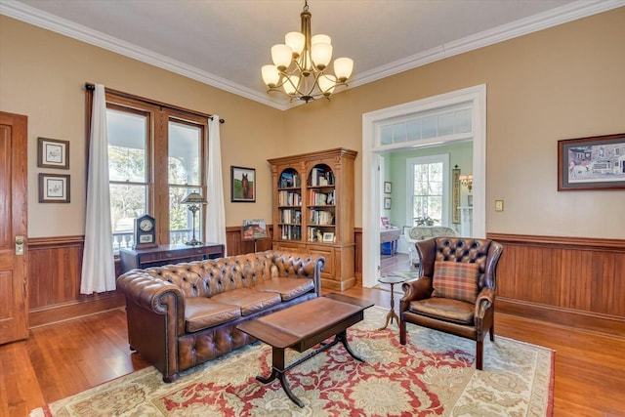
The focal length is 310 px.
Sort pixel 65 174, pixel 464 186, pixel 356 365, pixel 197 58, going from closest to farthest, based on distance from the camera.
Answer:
pixel 356 365 → pixel 65 174 → pixel 197 58 → pixel 464 186

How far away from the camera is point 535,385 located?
226 cm

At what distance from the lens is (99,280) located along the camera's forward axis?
3.70 metres

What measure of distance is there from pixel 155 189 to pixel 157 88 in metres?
1.47

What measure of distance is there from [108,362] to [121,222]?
2.07 metres

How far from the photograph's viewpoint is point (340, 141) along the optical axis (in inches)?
214

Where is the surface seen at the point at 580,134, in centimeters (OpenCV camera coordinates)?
(291, -81, 334)

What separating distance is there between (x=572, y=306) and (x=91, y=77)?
246 inches

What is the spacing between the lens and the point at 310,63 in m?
2.94

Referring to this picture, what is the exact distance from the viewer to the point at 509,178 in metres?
3.78

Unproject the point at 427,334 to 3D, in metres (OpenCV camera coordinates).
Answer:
(1.18, 1.30, 3.17)

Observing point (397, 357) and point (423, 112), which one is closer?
point (397, 357)

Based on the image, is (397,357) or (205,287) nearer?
(397,357)

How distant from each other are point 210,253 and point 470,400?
346 centimetres

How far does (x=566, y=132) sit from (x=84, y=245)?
5734 mm

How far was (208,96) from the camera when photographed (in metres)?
5.07

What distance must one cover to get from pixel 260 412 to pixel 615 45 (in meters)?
4.73

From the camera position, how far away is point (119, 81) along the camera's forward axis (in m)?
4.05

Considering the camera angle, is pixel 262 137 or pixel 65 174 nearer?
pixel 65 174

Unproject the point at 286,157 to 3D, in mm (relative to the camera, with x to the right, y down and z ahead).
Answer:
(-474, -930, 5637)

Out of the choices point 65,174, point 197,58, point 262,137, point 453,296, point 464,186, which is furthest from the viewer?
point 464,186

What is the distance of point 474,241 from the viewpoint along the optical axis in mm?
3219

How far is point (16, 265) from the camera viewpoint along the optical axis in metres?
3.11
